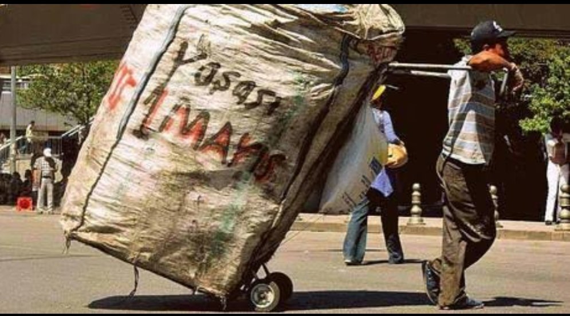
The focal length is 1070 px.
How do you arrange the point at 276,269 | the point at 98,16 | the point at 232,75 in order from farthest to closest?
the point at 98,16 > the point at 276,269 > the point at 232,75

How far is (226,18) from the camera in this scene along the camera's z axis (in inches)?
249

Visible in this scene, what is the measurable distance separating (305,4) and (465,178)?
164cm

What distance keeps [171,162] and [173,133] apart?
0.56ft

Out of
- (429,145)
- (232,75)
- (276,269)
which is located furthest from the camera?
(429,145)

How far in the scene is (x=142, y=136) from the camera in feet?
21.1

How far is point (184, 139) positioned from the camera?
6387 mm

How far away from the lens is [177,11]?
6.43m

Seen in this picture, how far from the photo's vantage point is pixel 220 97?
20.9 ft

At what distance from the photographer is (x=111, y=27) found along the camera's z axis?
23.7 meters

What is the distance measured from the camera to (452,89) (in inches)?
282

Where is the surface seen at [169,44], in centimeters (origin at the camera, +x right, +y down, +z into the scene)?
(-69, -68, 641)

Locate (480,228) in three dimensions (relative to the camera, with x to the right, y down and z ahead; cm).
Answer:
(128, 46, 702)

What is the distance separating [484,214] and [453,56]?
22411mm

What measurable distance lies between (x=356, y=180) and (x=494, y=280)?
3166 mm

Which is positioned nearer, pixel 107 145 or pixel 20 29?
pixel 107 145

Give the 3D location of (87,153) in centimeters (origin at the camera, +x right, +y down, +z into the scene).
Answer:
(-123, -3, 667)

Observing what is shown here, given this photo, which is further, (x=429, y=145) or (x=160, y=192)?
(x=429, y=145)

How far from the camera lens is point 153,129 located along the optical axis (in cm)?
641

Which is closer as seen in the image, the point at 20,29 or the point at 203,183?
the point at 203,183

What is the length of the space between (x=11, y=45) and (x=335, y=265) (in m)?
16.0

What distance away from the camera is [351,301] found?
24.8 ft

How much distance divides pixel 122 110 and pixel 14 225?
43.1 feet
